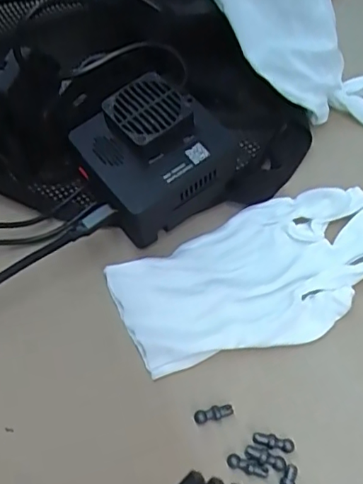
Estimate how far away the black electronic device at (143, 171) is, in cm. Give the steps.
Endpoints: (114, 93), (198, 212)
Actual size ≈ 9.0 cm
Apparent size = √((198 - 114)² + (212 - 93)²) = 146 px
Focal length ≈ 550 px
Depth = focal length · actual size / apparent size = 550 · 9.0 / 146 = 33.9 cm
